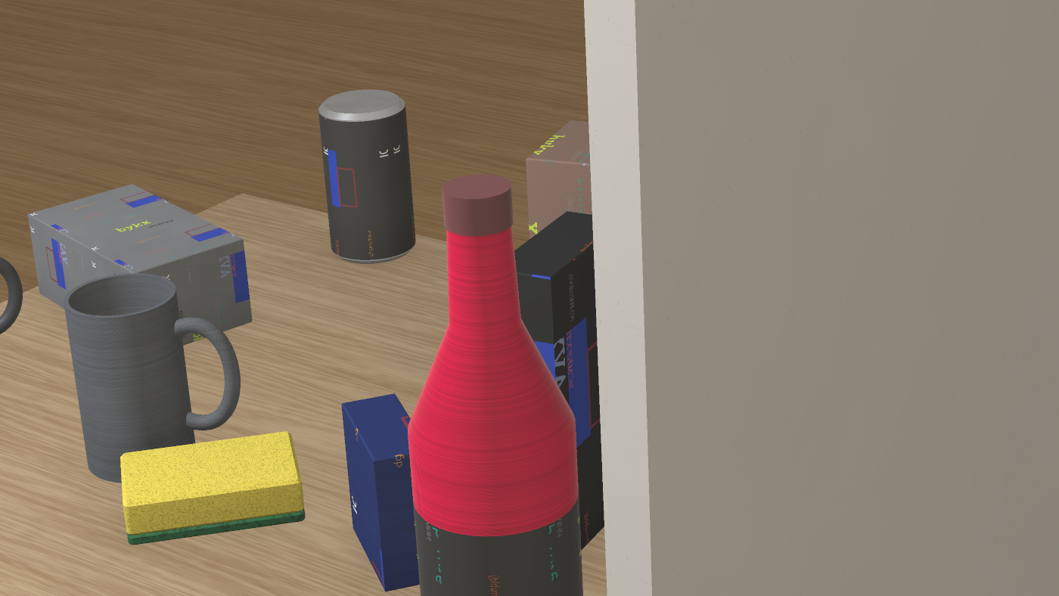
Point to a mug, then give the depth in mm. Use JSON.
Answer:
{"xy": [138, 368], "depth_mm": 1282}

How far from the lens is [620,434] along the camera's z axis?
2.441 feet

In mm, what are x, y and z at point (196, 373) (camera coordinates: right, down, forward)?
(-231, 52, 1455)

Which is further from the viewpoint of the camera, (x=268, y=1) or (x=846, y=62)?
(x=268, y=1)

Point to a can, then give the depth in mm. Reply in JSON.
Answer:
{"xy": [368, 175], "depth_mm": 1588}

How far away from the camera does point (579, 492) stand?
3.917 feet

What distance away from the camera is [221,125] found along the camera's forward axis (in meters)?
4.014

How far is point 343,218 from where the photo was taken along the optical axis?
160.8 centimetres

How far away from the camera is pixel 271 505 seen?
124.7cm

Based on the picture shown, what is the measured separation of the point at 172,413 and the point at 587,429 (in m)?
0.280

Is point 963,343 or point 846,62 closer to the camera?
point 846,62

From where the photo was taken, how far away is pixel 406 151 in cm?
160.6

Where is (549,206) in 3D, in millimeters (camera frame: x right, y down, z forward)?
(12, -54, 1239)

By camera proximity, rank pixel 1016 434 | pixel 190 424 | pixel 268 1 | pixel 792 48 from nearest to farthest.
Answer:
pixel 792 48 → pixel 1016 434 → pixel 190 424 → pixel 268 1

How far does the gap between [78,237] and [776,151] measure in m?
0.857

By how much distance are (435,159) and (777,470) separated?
9.800ft

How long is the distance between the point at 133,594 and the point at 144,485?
81 mm

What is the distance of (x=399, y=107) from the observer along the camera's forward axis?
159.0cm

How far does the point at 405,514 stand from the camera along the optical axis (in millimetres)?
1163
